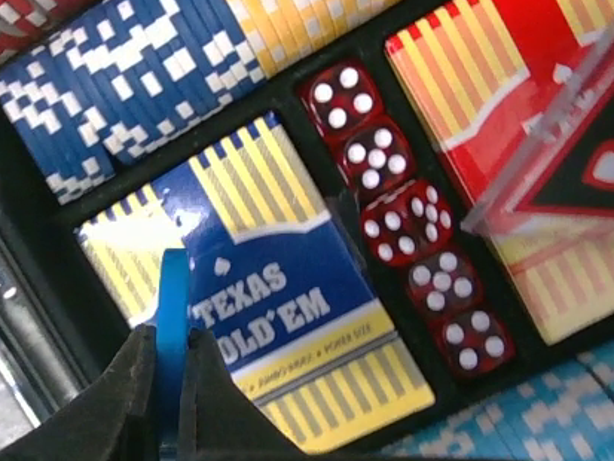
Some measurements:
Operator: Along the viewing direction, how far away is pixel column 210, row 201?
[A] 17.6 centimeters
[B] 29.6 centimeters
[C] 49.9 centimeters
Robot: A
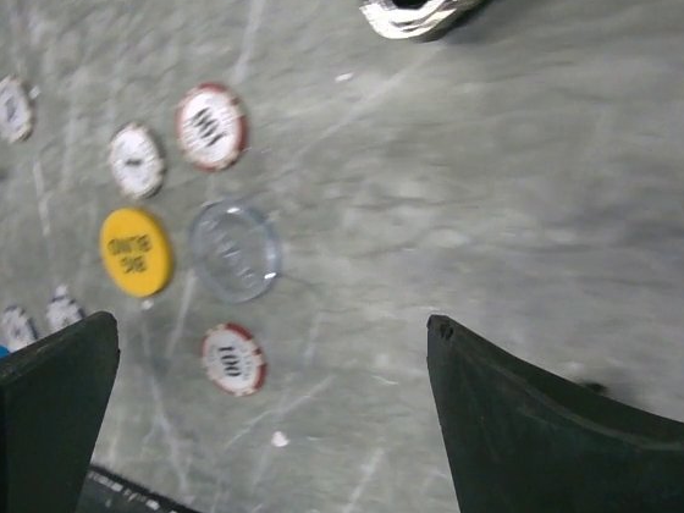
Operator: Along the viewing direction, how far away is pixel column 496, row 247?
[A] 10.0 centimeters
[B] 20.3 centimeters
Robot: B
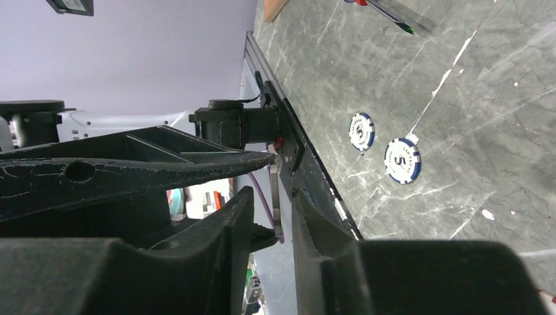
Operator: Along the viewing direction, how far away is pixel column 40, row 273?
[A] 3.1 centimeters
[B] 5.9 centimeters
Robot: A
